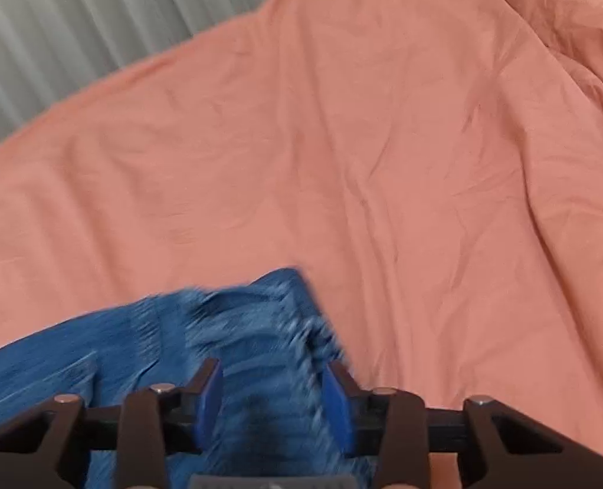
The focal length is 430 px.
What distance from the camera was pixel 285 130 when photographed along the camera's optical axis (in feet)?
1.282

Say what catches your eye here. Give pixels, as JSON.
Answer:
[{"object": "pants", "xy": [161, 340]}]

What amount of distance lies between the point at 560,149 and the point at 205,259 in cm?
27.3

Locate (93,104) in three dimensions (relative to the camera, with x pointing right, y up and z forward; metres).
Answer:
(-0.334, 0.233, 0.636)

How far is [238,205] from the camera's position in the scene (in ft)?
1.118

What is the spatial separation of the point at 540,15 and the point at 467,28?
0.103 meters

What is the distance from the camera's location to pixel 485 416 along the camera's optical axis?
8.0 centimetres

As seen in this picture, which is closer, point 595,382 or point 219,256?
point 595,382

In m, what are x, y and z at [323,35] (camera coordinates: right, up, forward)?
(0.027, 0.235, 0.456)

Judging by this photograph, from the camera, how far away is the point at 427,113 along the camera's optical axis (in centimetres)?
34.6

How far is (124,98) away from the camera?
23.73 inches

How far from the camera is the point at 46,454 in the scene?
0.059 m

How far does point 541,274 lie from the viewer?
226 mm

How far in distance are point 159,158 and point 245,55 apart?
19.7cm

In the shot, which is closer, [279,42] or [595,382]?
[595,382]

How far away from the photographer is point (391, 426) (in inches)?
3.10

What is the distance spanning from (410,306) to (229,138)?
0.259 meters

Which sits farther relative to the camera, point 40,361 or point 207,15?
point 207,15
